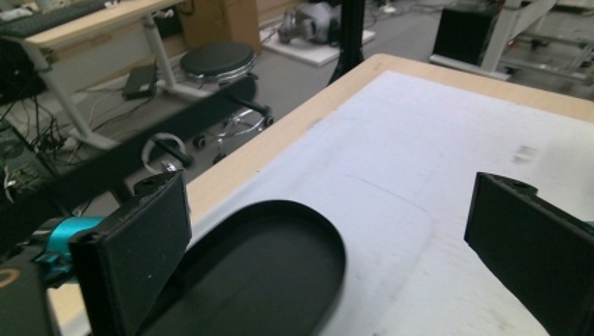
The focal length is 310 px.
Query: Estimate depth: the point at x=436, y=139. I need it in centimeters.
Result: Close to 47.6cm.
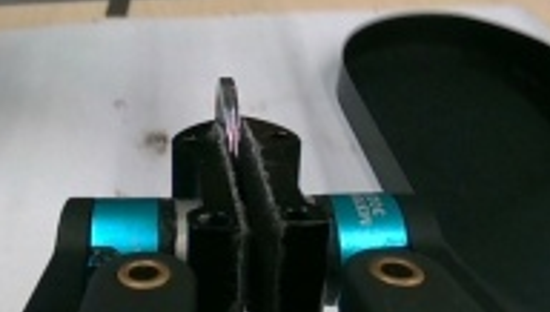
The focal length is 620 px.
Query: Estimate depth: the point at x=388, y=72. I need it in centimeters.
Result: Close to 48.5cm.
